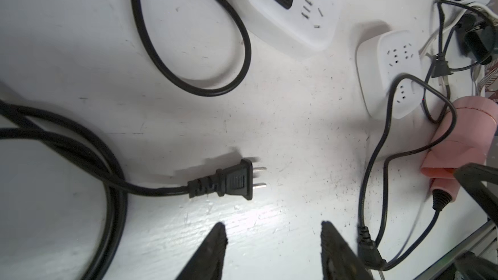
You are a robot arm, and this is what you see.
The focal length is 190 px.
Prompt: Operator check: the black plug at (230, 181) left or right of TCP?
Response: Confirmed: left.

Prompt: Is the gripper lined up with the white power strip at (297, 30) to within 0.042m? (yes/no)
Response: no

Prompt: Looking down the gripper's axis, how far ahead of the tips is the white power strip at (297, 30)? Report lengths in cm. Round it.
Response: Still 11cm.

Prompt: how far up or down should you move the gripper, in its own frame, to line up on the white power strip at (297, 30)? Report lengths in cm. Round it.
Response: It's 8cm up in the gripper's frame.

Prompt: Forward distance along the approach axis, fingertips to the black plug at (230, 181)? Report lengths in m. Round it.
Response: Still 0.04m.

